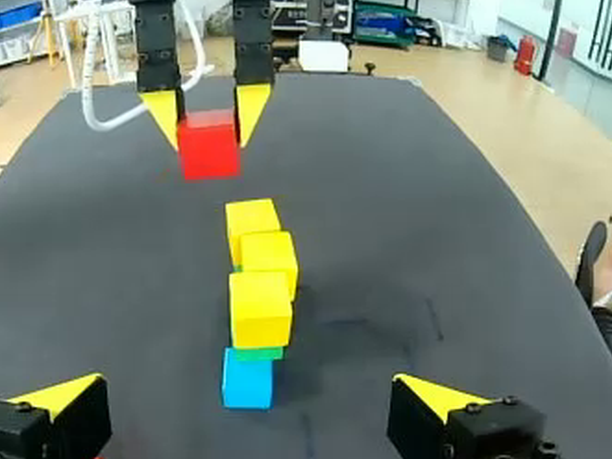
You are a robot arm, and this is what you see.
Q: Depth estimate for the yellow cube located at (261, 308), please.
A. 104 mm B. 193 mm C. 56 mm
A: B
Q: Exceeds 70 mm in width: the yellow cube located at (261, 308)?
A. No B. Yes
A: A
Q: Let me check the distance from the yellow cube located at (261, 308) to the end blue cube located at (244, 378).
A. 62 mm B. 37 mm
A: A
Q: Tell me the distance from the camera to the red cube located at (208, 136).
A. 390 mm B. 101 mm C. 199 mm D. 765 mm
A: C
